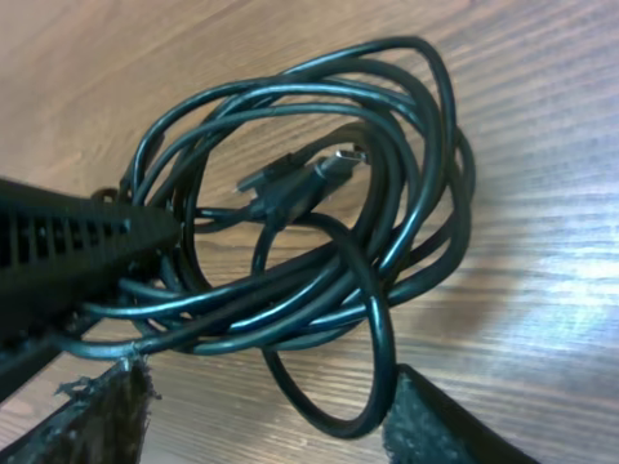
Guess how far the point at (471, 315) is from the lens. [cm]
21.3 centimeters
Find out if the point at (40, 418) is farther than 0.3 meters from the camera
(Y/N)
Y
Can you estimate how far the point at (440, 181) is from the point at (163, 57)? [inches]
15.2 inches
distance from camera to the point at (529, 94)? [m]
0.220 meters
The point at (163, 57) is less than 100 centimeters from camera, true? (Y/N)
Y
